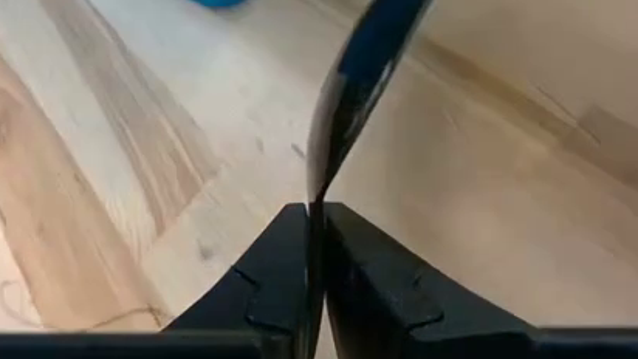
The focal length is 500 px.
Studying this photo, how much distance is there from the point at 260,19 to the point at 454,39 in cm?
6.0

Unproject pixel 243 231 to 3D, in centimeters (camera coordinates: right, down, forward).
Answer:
(-2.1, 1.4, 14.0)

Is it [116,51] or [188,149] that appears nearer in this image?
[188,149]

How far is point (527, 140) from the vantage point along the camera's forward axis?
4.49 inches

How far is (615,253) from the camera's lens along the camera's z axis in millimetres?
104

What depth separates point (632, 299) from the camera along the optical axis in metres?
0.101

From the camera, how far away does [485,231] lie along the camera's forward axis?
0.114m

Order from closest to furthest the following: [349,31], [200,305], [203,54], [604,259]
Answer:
[200,305]
[604,259]
[349,31]
[203,54]

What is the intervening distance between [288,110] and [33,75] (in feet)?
0.413

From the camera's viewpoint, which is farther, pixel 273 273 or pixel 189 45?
pixel 189 45

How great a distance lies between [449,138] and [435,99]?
0.41 inches

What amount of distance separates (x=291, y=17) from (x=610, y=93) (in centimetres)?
8.4

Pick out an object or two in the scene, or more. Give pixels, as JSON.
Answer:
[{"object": "thin dark utensil", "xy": [394, 41]}]

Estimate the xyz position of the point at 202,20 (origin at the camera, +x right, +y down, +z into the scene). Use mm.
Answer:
(-39, -53, 162)

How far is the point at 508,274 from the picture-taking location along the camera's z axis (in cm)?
11.1

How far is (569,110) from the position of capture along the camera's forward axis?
0.112 m

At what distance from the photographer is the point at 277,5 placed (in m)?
0.150

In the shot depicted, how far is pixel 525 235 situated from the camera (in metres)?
0.111
